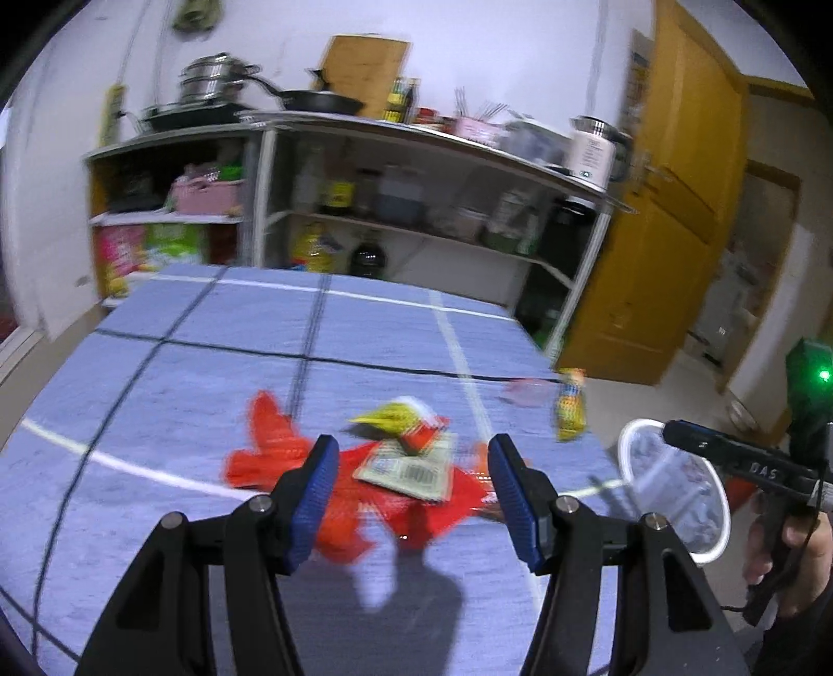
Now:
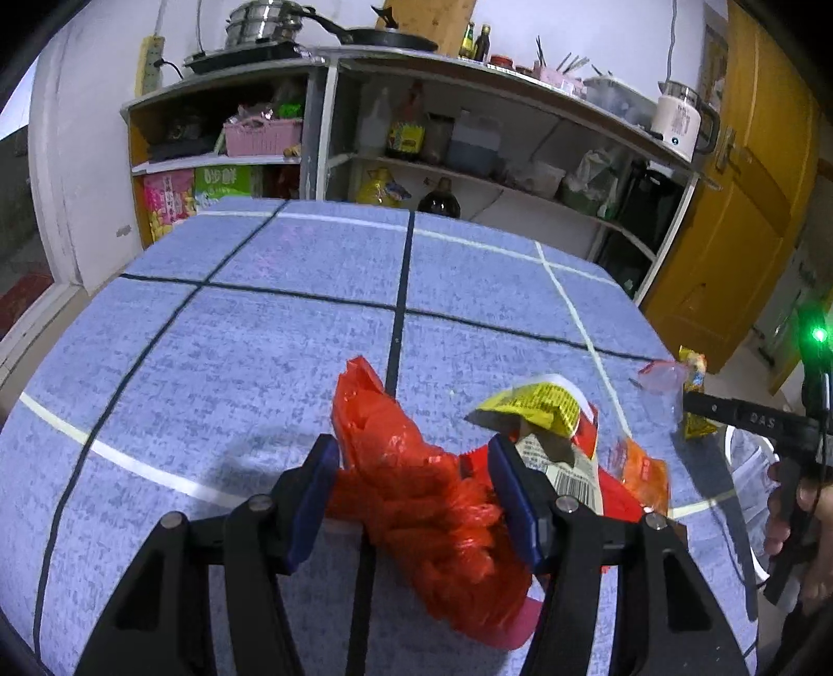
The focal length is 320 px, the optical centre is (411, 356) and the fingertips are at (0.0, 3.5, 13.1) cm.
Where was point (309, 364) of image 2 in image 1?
[239, 398]
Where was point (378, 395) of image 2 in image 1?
[274, 414]
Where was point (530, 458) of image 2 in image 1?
[385, 456]
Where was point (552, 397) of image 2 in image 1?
[397, 410]
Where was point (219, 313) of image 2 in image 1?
[176, 363]
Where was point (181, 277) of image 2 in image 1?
[145, 335]
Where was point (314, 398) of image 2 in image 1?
[242, 419]
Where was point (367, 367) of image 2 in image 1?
[270, 398]
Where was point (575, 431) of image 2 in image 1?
[412, 435]
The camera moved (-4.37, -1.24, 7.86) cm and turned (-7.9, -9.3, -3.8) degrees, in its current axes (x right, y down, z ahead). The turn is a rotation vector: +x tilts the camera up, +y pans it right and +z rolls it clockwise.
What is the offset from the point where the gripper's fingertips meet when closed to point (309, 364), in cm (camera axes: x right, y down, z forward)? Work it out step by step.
Same point in image 1: (239, 398)
Lens distortion: too large to triangulate
Depth by eye ≈ 17.7 cm
Right of the camera ≈ -5.9 cm
Down from the camera ≈ 0.5 cm
From the fingertips = (right, down, depth) - fingertips = (-5.9, 0.5, 17.7) - (0.0, 3.5, 13.1) = (-5.9, -3.0, 4.6) cm
Would the fingertips close on that exact spot? no
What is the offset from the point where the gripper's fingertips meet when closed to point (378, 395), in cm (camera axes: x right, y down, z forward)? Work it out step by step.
Same point in image 1: (274, 414)
Lens distortion: too large to triangulate
Depth by eye ≈ 13.2 cm
Right of the camera = (x - centre x) * depth / focal length = (378 - 411) * 13.2 / 320 = -1.4 cm
Down from the camera = (y - centre y) * depth / focal length = (395 - 356) * 13.2 / 320 = 1.6 cm
From the fingertips = (right, down, depth) - fingertips = (-1.4, 1.6, 13.2) - (0.0, 3.5, 13.1) = (-1.4, -1.9, 0.1) cm
Would the fingertips close on that exact spot? maybe
